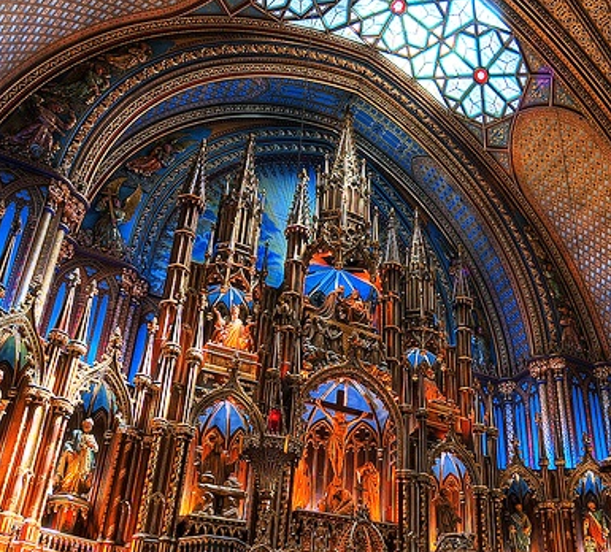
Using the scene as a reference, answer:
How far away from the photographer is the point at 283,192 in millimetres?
24168

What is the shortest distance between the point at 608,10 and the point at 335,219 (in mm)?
10208

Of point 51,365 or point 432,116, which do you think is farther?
point 432,116

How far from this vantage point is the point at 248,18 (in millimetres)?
21940

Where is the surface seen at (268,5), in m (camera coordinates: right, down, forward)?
(-0.80, -7.88, 22.11)

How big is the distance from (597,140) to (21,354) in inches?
699

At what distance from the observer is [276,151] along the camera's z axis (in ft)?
79.8

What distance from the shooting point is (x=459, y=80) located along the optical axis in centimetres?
2369

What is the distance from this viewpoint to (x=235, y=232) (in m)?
19.4

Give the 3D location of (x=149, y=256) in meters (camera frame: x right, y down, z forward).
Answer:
(-4.17, -0.34, 19.75)

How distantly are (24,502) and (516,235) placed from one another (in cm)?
1712

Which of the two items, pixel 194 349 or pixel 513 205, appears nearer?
pixel 194 349

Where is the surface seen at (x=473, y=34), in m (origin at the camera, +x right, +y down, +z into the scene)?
(5.85, -7.93, 23.04)

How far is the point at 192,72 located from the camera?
21.0 meters

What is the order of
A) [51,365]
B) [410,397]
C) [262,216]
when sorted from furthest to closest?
[262,216], [410,397], [51,365]

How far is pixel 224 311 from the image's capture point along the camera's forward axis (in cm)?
1778

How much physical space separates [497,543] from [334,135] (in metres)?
15.4

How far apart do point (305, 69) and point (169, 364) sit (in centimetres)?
1147

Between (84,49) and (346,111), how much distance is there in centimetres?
892

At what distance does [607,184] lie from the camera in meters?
21.2

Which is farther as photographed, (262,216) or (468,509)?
(262,216)

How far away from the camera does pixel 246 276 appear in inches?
733

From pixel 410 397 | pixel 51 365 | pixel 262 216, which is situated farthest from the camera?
pixel 262 216
